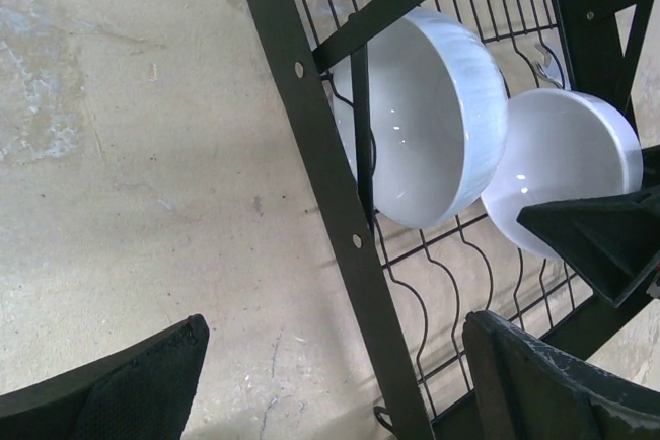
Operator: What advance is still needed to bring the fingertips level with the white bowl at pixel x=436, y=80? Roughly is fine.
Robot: ~11 centimetres.
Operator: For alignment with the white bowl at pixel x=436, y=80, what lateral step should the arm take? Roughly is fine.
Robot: 4 centimetres right.
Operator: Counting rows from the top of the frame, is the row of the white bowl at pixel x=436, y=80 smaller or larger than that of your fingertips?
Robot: Smaller.
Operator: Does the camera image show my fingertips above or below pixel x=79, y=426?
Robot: Above.
